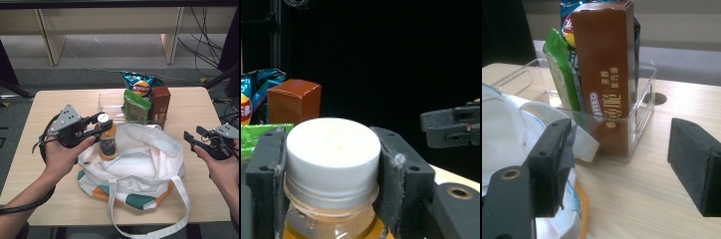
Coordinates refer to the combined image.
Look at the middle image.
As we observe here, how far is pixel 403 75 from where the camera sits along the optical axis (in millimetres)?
1219

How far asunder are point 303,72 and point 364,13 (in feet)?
1.472

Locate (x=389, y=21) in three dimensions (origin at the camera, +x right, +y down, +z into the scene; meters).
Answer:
(0.113, -0.402, 1.174)

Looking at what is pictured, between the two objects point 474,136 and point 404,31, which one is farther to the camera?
point 404,31

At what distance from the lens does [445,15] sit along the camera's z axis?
1.087 meters

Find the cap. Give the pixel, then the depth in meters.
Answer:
(332, 148), 0.088 meters

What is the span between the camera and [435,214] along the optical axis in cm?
7.3

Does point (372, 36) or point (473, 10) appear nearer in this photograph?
point (473, 10)

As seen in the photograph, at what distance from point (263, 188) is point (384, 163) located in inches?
1.54

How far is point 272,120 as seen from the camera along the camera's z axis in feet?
1.086

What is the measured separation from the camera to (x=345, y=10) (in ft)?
4.066

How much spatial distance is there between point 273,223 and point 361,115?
129.9 cm

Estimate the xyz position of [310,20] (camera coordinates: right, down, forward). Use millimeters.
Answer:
(-250, -489, 1329)

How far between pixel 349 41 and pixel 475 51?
0.508m

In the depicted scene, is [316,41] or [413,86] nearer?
[413,86]

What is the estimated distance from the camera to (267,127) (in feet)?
0.983

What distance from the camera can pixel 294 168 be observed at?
0.083m

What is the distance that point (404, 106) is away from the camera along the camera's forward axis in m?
1.260
